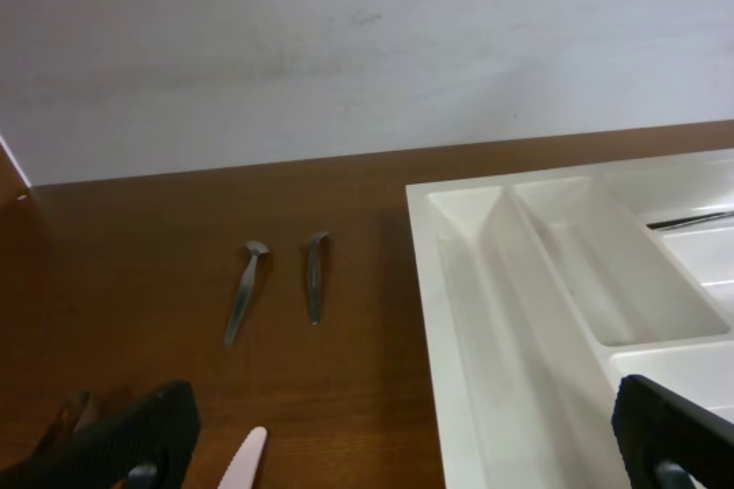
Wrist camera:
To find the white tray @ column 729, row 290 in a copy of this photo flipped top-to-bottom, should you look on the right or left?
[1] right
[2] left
1
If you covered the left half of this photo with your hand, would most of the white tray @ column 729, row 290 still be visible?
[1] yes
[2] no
1
